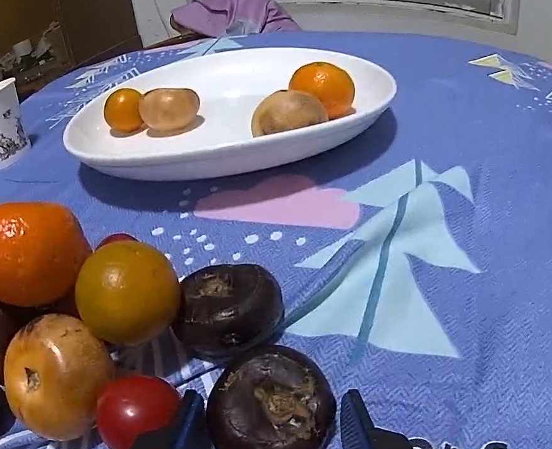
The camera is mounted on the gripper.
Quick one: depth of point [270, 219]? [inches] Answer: 8.1
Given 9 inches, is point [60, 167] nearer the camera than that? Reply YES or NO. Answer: NO.
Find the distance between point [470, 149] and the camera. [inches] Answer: 10.3
